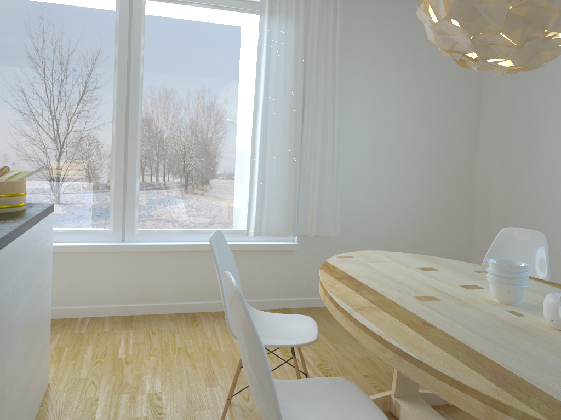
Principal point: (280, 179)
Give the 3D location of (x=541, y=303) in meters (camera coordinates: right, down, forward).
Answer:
(1.02, 0.49, 1.90)

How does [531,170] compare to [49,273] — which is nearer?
[49,273]

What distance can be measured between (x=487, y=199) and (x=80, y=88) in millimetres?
3484

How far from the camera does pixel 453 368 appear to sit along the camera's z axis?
1.26 m

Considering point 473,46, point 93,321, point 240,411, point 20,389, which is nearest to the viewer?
point 473,46

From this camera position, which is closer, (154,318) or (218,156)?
(154,318)

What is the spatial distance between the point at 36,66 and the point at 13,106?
332mm

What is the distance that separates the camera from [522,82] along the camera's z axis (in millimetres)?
3946

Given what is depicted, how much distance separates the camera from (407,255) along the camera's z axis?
2754mm

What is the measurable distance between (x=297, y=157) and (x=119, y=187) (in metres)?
1.38

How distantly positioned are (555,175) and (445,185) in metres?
0.94

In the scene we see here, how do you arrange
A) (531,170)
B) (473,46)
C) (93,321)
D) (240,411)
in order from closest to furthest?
(473,46) → (240,411) → (93,321) → (531,170)

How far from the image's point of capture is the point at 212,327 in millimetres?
3472

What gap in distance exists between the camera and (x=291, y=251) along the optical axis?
3986 millimetres

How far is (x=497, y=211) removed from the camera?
4172 millimetres

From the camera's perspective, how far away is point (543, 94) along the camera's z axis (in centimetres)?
374

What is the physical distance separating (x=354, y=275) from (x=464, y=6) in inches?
47.7

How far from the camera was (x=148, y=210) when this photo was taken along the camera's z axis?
3.74m

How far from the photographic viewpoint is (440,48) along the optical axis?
1.82 meters

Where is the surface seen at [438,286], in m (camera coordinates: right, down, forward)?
(0.68, 0.46, 2.08)

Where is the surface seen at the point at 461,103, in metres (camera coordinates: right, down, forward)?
(1.63, -0.69, 4.35)

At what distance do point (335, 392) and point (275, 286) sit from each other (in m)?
2.34

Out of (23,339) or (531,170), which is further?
(531,170)
